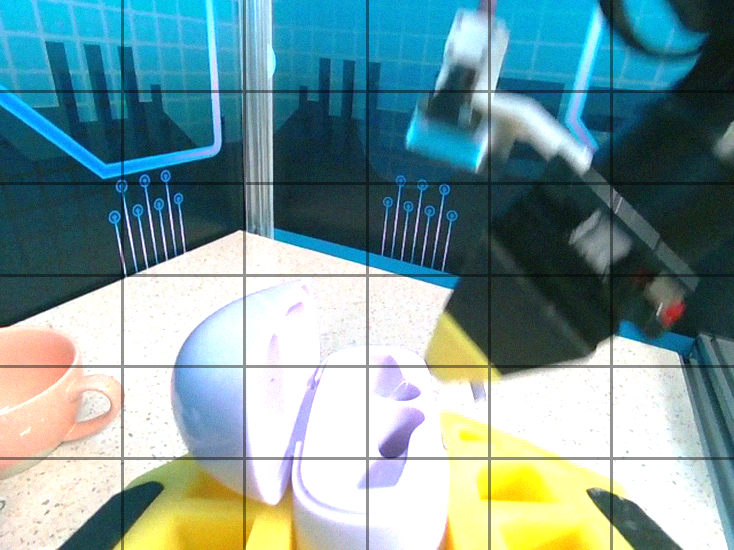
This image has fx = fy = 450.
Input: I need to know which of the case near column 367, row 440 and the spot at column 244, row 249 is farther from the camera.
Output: the spot at column 244, row 249
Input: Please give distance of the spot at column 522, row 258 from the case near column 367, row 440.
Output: 4.7 in
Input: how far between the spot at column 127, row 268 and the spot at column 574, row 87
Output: 25.8 in
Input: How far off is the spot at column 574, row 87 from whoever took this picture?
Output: 22.3 in
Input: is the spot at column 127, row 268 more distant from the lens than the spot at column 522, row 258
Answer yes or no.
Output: yes
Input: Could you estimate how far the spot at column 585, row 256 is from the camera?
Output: 5.8 in
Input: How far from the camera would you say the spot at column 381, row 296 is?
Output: 24.9 in
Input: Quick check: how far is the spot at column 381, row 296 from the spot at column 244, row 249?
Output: 10.2 in
